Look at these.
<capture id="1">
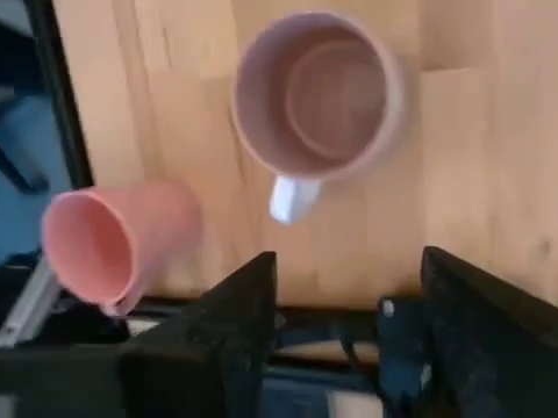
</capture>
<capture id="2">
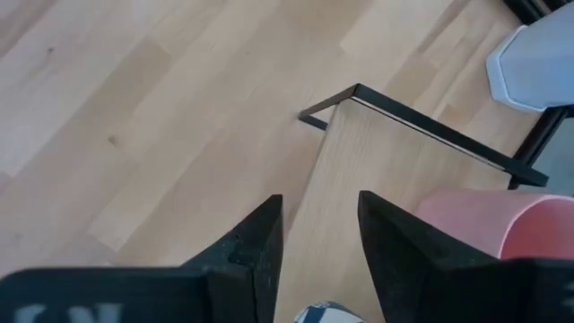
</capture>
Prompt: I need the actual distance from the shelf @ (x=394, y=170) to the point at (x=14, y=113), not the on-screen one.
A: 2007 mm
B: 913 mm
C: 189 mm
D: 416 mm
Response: D: 416 mm

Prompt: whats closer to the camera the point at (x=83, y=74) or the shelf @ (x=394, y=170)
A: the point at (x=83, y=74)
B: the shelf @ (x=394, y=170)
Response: B: the shelf @ (x=394, y=170)

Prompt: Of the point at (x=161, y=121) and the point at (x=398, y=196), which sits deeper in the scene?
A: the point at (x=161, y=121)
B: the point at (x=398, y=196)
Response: A: the point at (x=161, y=121)

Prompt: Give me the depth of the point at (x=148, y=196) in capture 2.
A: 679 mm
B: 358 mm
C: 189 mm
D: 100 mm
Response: B: 358 mm

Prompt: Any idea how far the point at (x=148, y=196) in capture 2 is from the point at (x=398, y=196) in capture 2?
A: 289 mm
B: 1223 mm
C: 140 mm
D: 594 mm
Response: A: 289 mm

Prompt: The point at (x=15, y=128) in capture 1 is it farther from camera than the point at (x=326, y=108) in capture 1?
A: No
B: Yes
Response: B: Yes

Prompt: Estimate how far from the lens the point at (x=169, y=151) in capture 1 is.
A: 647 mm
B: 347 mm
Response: B: 347 mm

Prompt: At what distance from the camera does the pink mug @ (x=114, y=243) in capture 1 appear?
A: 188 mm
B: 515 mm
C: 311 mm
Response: C: 311 mm

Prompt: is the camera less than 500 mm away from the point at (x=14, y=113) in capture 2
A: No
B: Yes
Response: B: Yes

